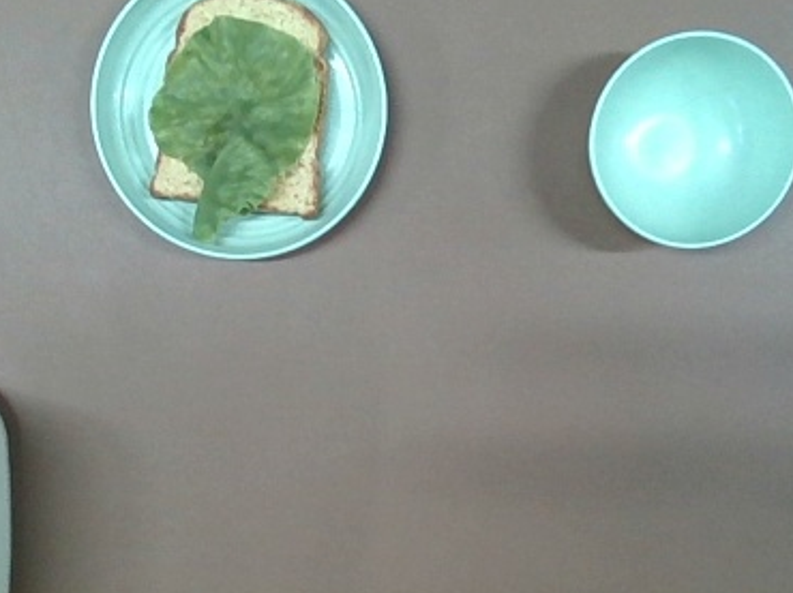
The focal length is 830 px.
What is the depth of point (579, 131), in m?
0.577
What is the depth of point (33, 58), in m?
0.576
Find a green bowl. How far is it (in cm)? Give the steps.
Location: (695, 138)
Edge pixels: (695, 33), (695, 247)
Size in the image = 247 - 33 = 214 px
True size ≈ 13.5 cm
Depth = focal length · true size / size in the image = 830 · 13.5 / 214 = 52.4 cm
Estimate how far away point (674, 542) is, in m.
0.614
